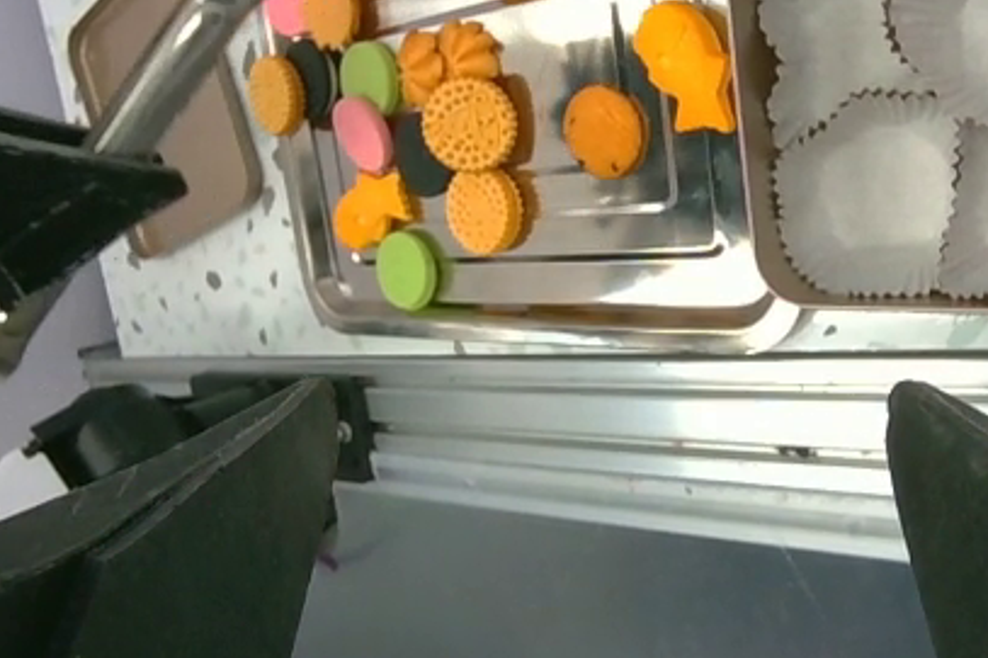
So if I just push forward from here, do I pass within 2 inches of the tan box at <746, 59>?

No.

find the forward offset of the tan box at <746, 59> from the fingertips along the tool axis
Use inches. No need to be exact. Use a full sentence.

Depth-wise, along the approach, the tan box at <746, 59> lies in front of the fingers by 8 inches.

